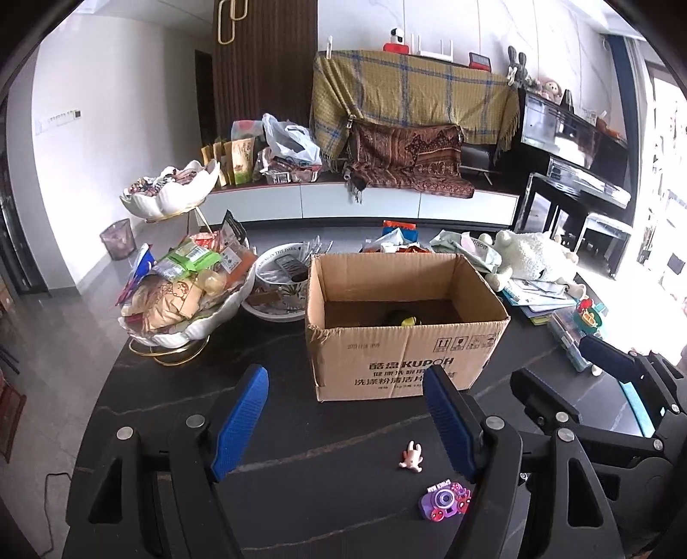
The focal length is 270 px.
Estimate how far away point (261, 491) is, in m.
0.26
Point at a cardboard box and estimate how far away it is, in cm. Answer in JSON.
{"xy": [361, 360], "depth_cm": 29.0}
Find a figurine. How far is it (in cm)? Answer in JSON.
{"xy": [411, 457], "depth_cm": 28.0}
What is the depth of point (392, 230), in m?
0.54
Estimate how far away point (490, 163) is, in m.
1.39
